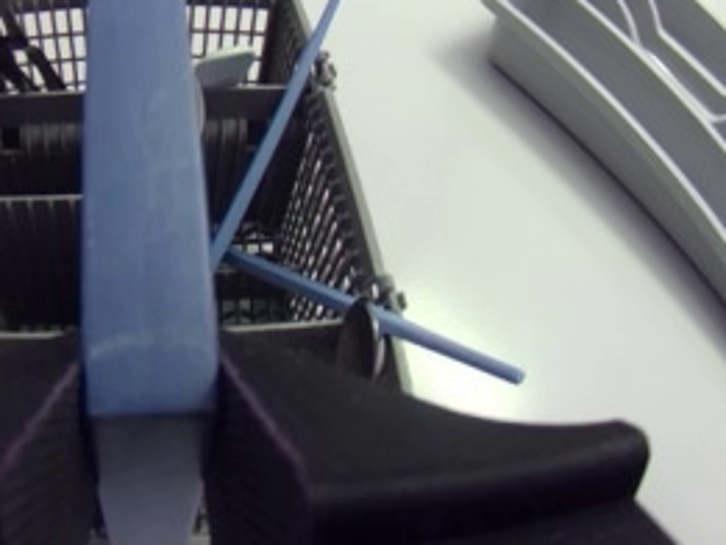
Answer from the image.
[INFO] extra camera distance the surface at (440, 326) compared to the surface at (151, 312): 252 mm
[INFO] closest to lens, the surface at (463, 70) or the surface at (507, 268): the surface at (507, 268)
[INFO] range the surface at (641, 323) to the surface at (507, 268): 101 mm
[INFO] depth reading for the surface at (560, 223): 395 mm
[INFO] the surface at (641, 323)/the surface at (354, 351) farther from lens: the surface at (641, 323)
